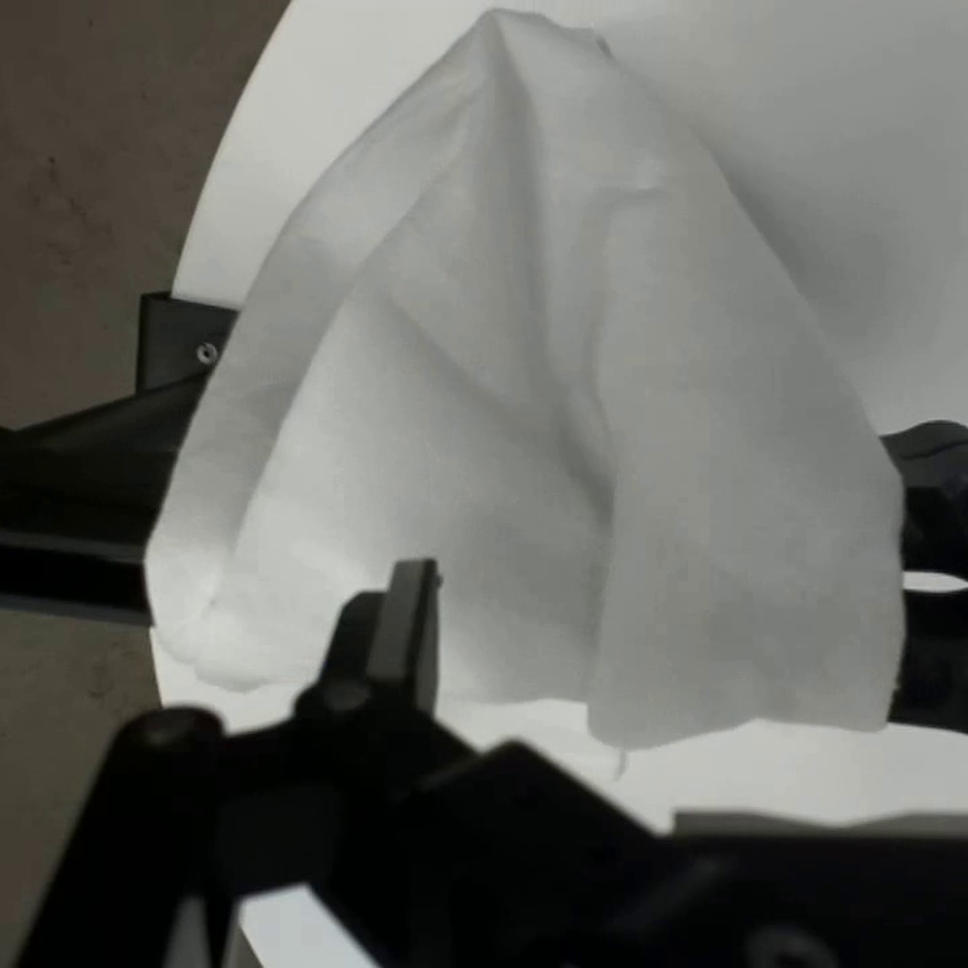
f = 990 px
- At which pixel can you see the towel, and how far away, in mm?
= [518, 405], 197 mm
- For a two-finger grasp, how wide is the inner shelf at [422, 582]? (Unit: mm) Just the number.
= no inner shelf in view
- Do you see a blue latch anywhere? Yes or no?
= no
